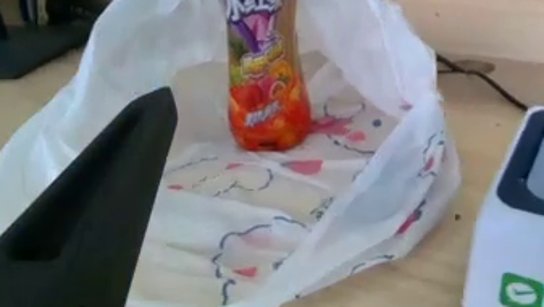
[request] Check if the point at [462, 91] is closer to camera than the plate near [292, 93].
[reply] There isn't a plate in this view.
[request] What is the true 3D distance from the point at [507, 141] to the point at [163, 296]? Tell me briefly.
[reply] Best guess: 287 mm.
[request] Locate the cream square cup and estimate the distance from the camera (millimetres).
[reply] I can't answer that: there isn't a cream square cup in the photo.
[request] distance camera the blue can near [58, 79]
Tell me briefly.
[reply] I'd need a view that shows the blue can, and this one doesn't.
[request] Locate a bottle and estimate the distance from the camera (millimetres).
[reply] [259, 4], 377 mm
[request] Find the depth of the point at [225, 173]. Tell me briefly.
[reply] Looks like 407 mm.
